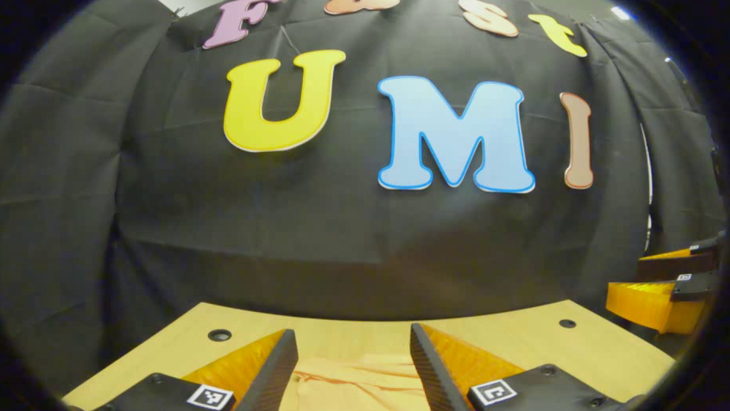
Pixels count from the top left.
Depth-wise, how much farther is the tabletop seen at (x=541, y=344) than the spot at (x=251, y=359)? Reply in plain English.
The depth of the tabletop seen at (x=541, y=344) minus the depth of the spot at (x=251, y=359) comes out to 30.5 centimeters.

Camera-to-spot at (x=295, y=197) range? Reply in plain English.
The distance between the lens and the spot at (x=295, y=197) is 56.4 centimeters.

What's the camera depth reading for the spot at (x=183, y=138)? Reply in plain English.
The spot at (x=183, y=138) is at a depth of 56.7 centimeters.

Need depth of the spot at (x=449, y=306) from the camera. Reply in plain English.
The spot at (x=449, y=306) is at a depth of 57.9 centimeters.

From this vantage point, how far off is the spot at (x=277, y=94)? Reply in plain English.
The z-distance from the camera to the spot at (x=277, y=94) is 57.4 centimeters.

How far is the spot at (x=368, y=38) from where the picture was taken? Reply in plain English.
As far as I can tell, the spot at (x=368, y=38) is 56.2 centimeters from the camera.

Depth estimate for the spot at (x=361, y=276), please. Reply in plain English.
Seen from the camera, the spot at (x=361, y=276) lies at a depth of 56.9 centimeters.

